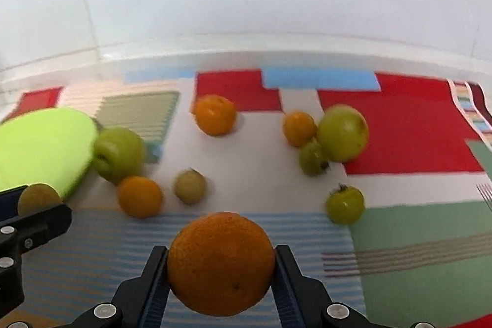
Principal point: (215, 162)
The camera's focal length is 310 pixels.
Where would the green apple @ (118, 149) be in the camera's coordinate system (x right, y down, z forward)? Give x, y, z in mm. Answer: (-83, -18, 238)
